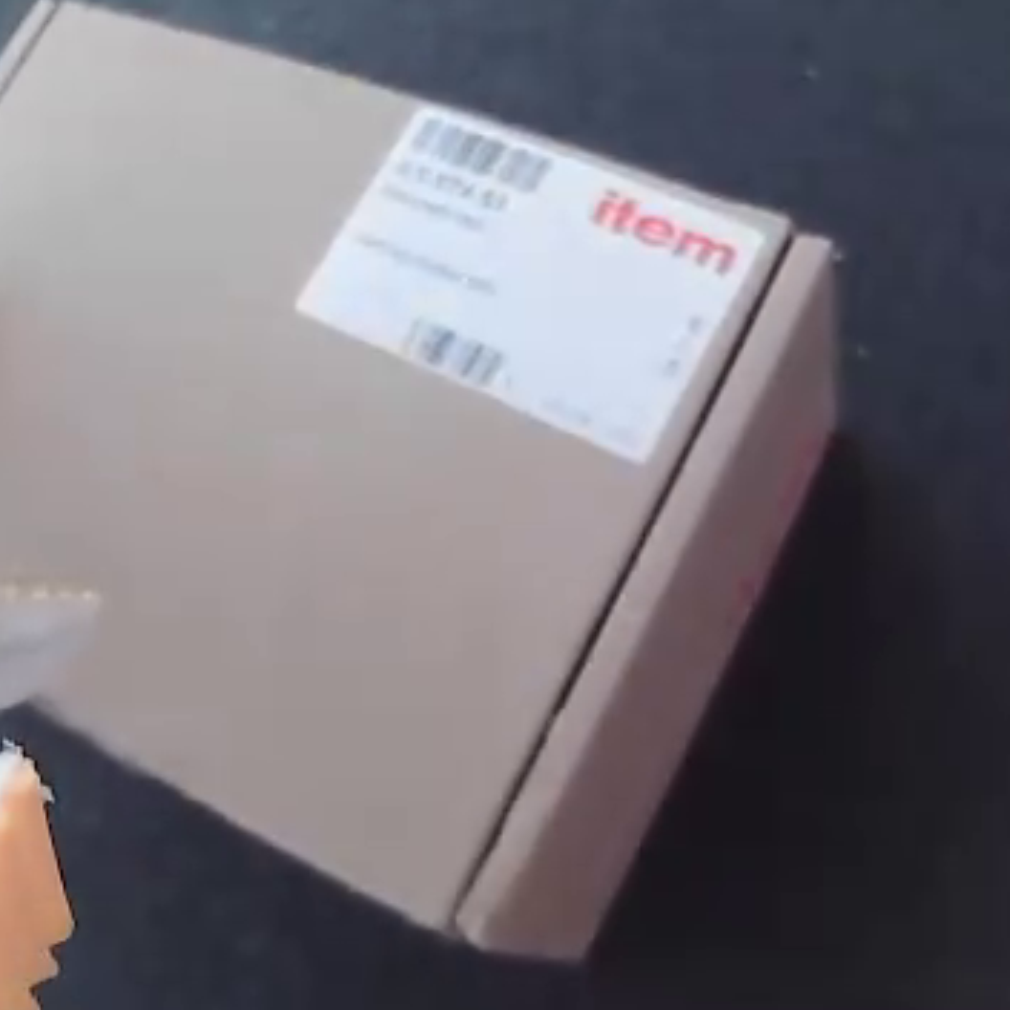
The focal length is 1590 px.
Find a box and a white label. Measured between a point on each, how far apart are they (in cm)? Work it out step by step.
Box: at (411, 411), depth ≈ 25.0 cm
White label: at (520, 268), depth ≈ 25.5 cm
Offset in the image plane ≈ 2.9 cm
Depth offset = 25.5 − 25.0 = 0.5 cm
Distance = √(offset in the image plane² + depth offset²) = √(2.9² + 0.5²) = 2.9 cm
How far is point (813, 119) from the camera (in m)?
0.36
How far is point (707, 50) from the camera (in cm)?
37.4
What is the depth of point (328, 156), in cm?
26.7
